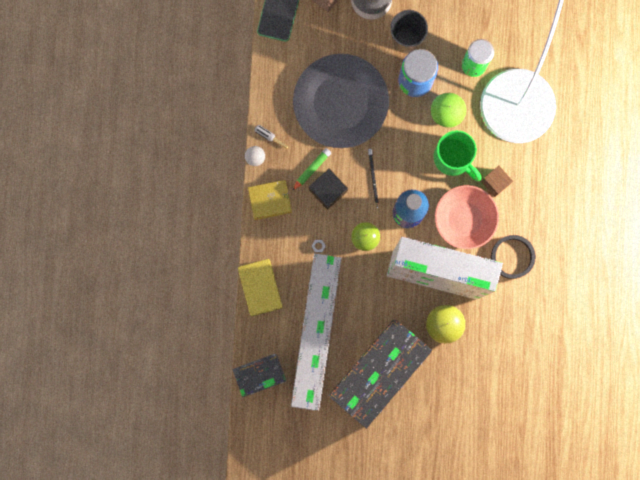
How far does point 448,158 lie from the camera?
2.861m

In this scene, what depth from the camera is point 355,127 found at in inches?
112.83

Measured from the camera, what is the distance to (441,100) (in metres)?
2.814

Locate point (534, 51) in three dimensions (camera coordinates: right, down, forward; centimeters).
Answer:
(46.3, -40.7, 288.8)

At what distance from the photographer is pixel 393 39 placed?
2.797 metres

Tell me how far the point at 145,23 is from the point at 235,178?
500 mm

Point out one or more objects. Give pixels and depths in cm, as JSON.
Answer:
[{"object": "cup", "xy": [408, 30], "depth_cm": 288.8}, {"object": "bottle", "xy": [410, 208], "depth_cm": 266.2}]

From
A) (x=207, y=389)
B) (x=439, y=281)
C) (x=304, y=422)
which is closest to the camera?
(x=439, y=281)

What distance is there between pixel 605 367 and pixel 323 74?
86.4 centimetres

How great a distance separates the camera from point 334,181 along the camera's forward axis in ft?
9.191

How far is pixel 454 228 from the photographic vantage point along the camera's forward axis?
2847 mm

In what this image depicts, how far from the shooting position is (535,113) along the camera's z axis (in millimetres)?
2856

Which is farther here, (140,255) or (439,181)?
(140,255)

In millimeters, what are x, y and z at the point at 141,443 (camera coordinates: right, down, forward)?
(-479, 546, 3589)

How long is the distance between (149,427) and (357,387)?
104.2 cm

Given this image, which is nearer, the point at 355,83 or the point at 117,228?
the point at 355,83

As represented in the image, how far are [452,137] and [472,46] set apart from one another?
0.673 feet

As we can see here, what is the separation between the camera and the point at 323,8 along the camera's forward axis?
9.483 feet
